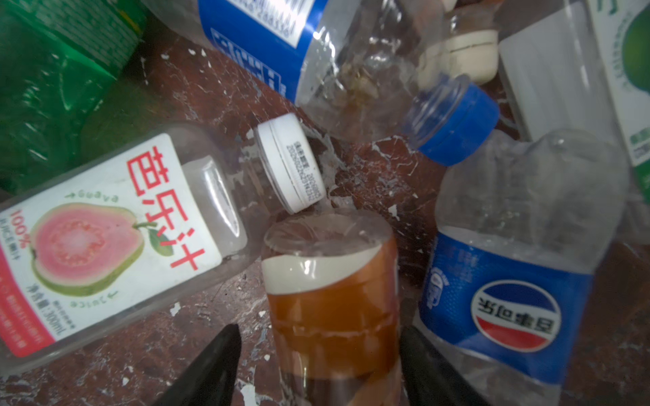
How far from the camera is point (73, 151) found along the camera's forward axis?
0.108 m

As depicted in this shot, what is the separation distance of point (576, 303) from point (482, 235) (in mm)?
36

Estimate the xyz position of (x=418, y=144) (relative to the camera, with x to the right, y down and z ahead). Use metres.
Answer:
(0.043, -0.024, 0.097)

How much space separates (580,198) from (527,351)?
0.055 m

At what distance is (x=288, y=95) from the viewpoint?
92 mm

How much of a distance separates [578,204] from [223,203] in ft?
0.417

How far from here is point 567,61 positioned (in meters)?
0.124

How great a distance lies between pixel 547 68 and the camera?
0.409 feet

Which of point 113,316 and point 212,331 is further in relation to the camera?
point 212,331

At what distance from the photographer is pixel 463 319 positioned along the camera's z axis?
94 millimetres

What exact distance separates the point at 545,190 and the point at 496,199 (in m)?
0.015

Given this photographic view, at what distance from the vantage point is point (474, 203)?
0.299 ft

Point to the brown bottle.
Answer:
[330, 298]

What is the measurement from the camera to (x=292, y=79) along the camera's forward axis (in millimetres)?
83

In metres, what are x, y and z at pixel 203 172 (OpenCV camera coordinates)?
(-0.043, -0.011, 0.086)

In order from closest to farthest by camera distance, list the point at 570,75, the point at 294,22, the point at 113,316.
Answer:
1. the point at 294,22
2. the point at 113,316
3. the point at 570,75

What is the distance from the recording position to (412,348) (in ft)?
0.264

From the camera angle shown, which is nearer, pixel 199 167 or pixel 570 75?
pixel 199 167
